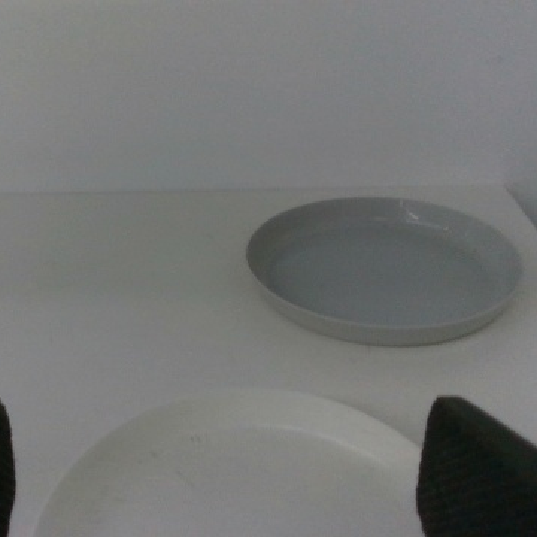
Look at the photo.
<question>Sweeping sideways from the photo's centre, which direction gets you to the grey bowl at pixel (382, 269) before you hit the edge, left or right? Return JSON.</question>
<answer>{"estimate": "right"}</answer>
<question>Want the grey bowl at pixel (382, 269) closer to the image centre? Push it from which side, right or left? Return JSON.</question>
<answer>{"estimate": "right"}</answer>
